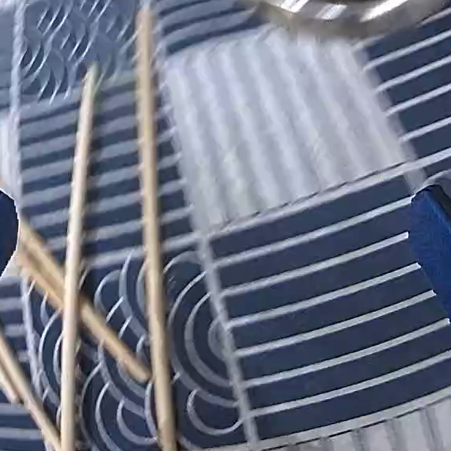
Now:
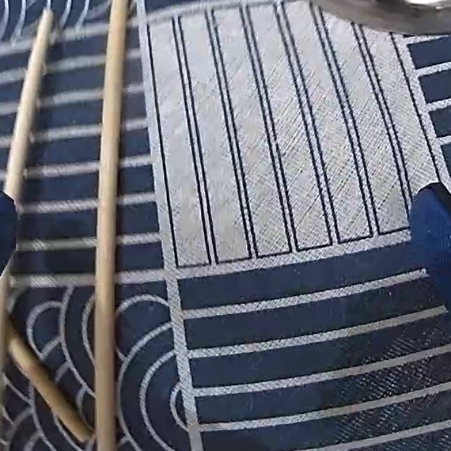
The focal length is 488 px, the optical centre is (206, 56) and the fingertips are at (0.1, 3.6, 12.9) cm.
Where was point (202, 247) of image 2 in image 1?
[223, 212]
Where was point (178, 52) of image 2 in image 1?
[191, 81]
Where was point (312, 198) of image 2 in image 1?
[302, 162]
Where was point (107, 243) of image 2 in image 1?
[152, 222]
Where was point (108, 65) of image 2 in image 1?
[140, 99]
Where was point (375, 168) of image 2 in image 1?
[347, 135]
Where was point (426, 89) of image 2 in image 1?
[380, 73]
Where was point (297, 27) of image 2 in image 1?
[279, 48]
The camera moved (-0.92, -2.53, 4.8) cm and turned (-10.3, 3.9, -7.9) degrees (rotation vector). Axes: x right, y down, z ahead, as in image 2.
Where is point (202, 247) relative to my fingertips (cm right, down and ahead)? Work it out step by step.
In image 1: (223, 212)
Lens distortion: noticeable, but triangulation still works here
With the camera's turn undone = (223, 212) rotated by (10.3, -3.9, 7.9) degrees = (175, 119)
Parallax in y = 119 - 247 = -128 px
Pixels from centre = 119 - 56 = 63 px
Depth = (focal length × move down - pixels from centre × move ahead) / parallax = (488 × (-2.53) - 63 × 4.8) / (-128) = (-1234.64 - 302.4) / (-128) = -1537.04 / (-128) = 12.0 cm
Right of the camera ≈ -0.1 cm
Down from the camera ≈ 5.0 cm
From the fingertips = (right, down, depth) - fingertips = (-0.1, 5.0, 12.0) - (0.1, 3.6, 12.9) = (-0.2, 1.4, -0.9) cm
Would closing now pinch that exact spot? maybe
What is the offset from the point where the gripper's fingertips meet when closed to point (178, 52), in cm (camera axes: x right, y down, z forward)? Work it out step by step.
In image 1: (191, 81)
Lens distortion: small
With the camera's turn undone = (191, 81) rotated by (10.3, -3.9, 7.9) degrees = (160, -12)
Parallax in y = -12 - 52 = -64 px
Pixels from centre = -12 - 56 = -68 px
Depth = (focal length × move down - pixels from centre × move ahead) / parallax = (488 × (-2.53) - (-68) × 4.8) / (-64) = (-1234.64 - (-326.4)) / (-64) = -908.24 / (-64) = 14.2 cm
Right of the camera = (x - centre x) × depth / focal length = (178 - 206) × 14.2 / 488 = -0.8 cm
Down from the camera = (y - centre y) × depth / focal length = (52 - 56) × 14.2 / 488 = -0.1 cm
From the fingertips = (right, down, depth) - fingertips = (-0.8, -0.1, 14.2) - (0.1, 3.6, 12.9) = (-0.9, -3.7, 1.3) cm
Would closing now pinch that exact spot? no
